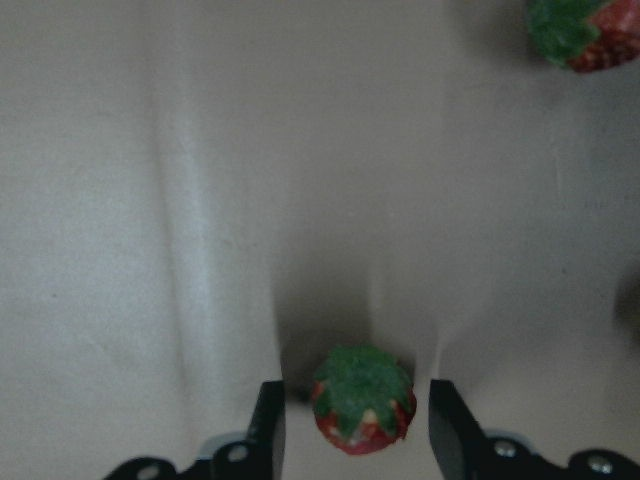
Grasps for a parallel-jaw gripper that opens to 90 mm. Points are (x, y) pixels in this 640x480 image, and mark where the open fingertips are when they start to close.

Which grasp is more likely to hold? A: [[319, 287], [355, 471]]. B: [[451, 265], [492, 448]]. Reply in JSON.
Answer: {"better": "A", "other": "misses"}

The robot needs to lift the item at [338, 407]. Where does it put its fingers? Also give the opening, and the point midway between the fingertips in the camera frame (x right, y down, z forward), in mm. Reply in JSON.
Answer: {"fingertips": [[254, 371], [467, 393]], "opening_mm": 70, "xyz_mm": [13, 46, 151]}

